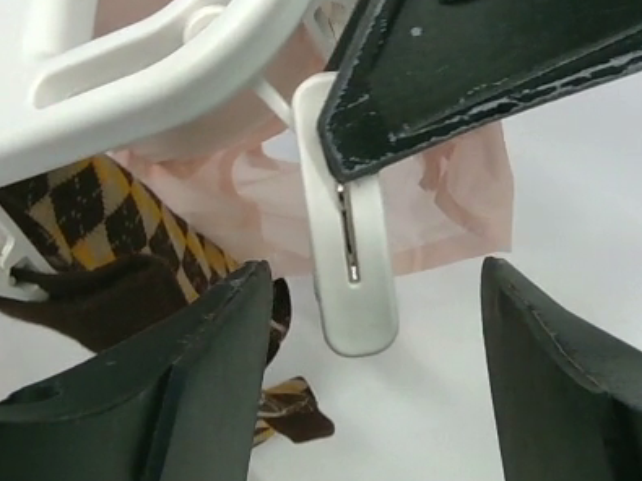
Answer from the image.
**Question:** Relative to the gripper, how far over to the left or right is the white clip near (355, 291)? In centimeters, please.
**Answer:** 0.3 cm left

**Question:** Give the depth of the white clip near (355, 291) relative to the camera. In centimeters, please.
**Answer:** 12.0 cm

